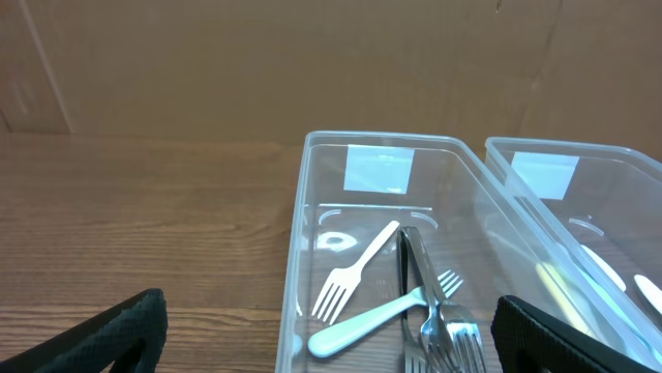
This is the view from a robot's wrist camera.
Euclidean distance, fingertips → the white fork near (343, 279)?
21.5 cm

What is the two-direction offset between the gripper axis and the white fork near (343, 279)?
right by 1.1 cm, down by 13.6 cm

